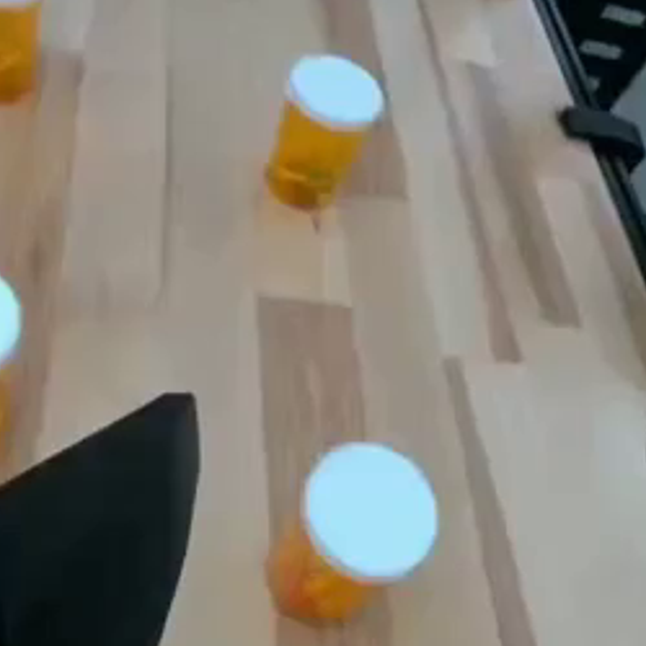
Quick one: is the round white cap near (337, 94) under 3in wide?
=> Yep
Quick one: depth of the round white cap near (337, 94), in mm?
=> 391
